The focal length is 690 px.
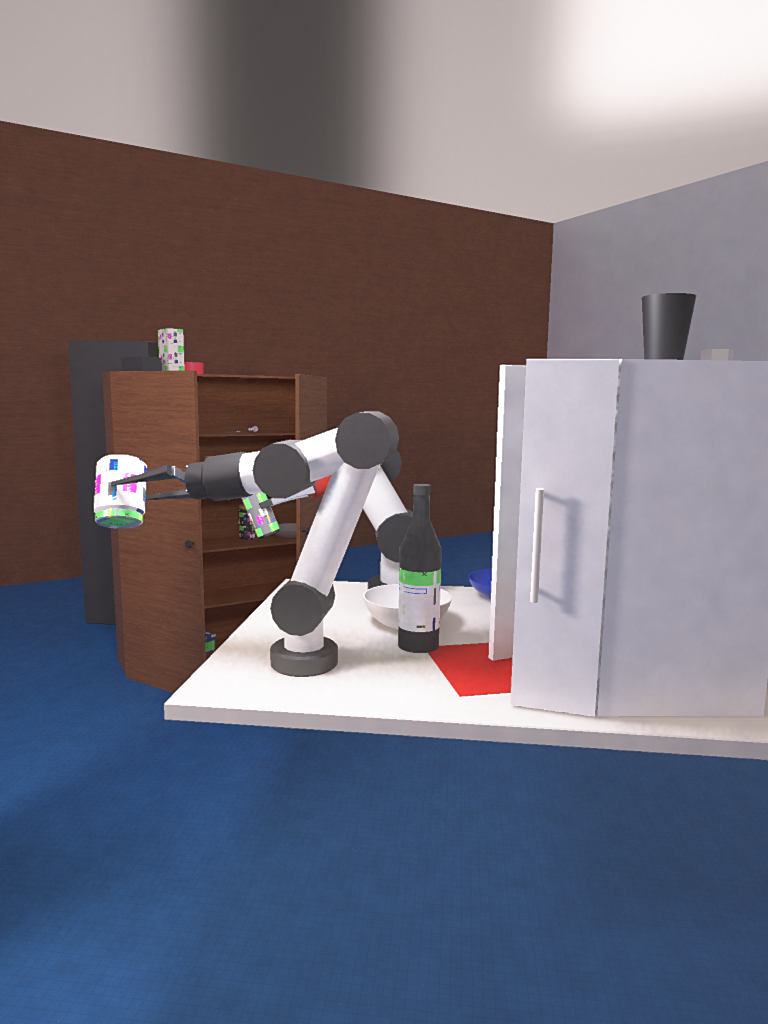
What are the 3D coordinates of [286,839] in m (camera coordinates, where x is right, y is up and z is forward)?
(-0.244, -0.821, 1.721)

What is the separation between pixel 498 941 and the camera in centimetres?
140.7

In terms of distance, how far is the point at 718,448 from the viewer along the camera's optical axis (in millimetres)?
941

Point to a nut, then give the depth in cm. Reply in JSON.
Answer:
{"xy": [717, 354], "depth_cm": 99.2}

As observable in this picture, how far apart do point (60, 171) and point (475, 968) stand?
4169mm

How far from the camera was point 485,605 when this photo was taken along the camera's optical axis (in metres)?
1.535

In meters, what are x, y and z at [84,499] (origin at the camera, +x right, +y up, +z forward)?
(-1.399, 0.058, 3.207)

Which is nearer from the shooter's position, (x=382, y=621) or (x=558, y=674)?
(x=558, y=674)

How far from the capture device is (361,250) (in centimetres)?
474.5

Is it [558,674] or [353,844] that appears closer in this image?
[558,674]

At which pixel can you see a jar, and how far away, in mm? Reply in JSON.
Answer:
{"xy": [119, 498], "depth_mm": 1141}

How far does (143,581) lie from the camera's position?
8.362 feet

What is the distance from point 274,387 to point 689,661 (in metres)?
2.381

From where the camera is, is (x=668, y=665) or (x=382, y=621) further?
(x=382, y=621)

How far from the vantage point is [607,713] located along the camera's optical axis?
100.1 centimetres

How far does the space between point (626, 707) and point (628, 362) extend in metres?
0.492

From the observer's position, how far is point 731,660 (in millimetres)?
994

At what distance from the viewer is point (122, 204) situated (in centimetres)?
395.2

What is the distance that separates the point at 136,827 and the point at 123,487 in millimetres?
1066
